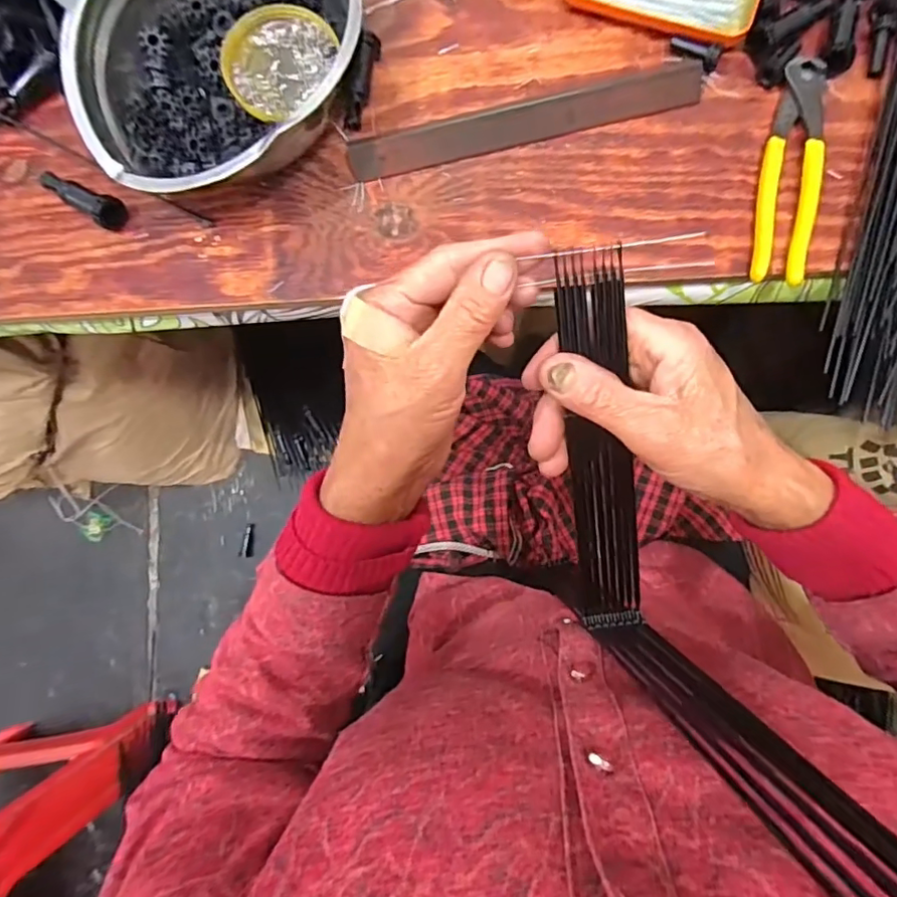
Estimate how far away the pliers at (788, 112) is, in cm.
40.9
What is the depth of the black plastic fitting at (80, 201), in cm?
42.7
